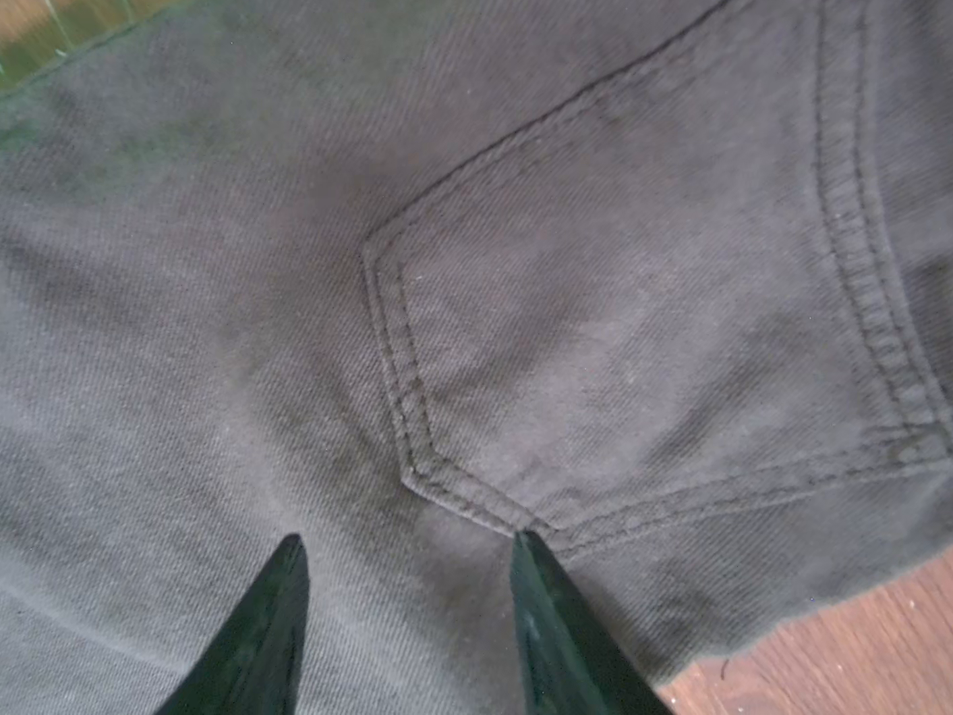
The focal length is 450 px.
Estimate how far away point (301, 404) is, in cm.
13.3
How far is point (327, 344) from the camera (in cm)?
13.1
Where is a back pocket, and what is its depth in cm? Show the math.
Location: (649, 341)
Edges: (369, 295), (877, 198)
Span in pixels = √((877 − 369)² + (295 − 198)²) = 517 px
Physical span ≈ 13.0 cm
Distance from the camera = focal length × physical span ÷ span in pixels = 450 × 13.0 ÷ 517 = 11.3 cm
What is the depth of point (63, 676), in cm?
15.5
